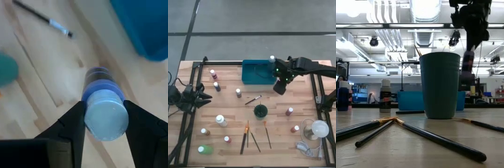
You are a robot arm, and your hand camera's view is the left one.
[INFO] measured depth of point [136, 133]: 7.9 centimeters
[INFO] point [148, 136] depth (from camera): 6.5 centimeters
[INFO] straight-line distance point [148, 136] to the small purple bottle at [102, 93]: 4.3 centimeters
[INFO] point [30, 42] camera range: 29.7 centimeters
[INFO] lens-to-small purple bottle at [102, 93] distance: 10.1 centimeters
